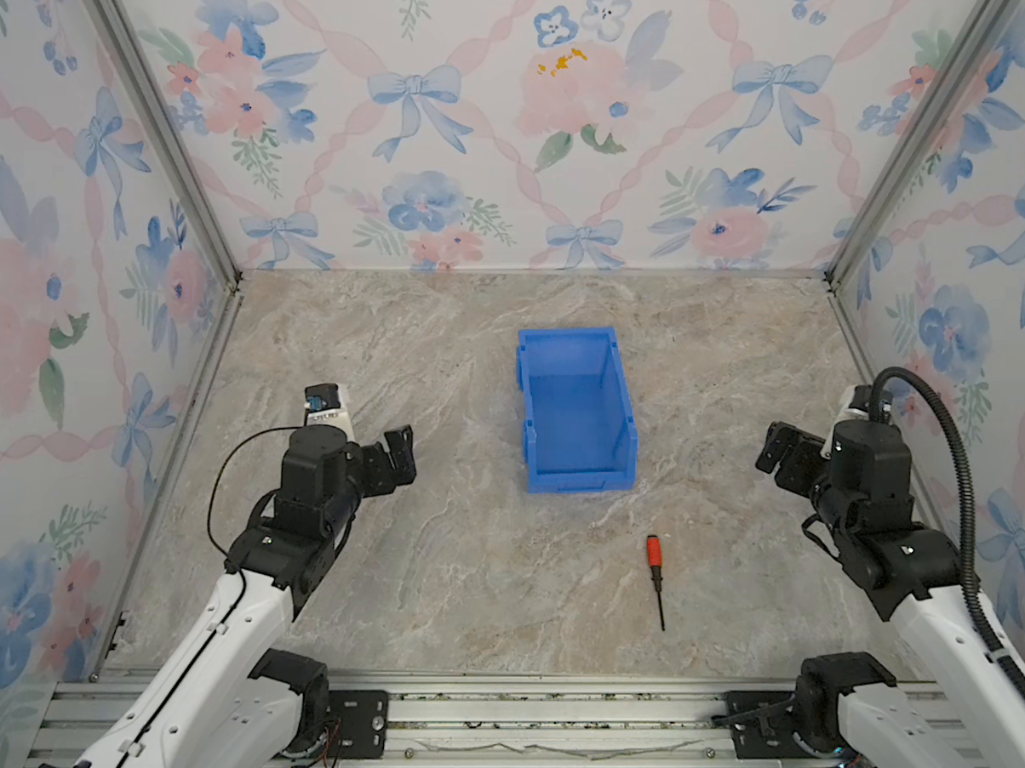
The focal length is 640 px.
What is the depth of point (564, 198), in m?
1.134
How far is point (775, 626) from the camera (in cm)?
83.0
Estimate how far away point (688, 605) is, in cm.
84.8
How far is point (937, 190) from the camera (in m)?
0.983
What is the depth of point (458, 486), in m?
0.954
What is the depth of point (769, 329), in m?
1.144
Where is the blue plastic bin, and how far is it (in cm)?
(577, 417), 104.7 cm
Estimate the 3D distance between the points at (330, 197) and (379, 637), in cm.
71.9
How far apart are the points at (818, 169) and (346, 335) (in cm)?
86.6
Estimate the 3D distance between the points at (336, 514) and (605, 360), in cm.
51.4
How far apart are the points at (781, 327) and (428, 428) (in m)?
0.658
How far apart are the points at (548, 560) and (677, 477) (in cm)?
23.7
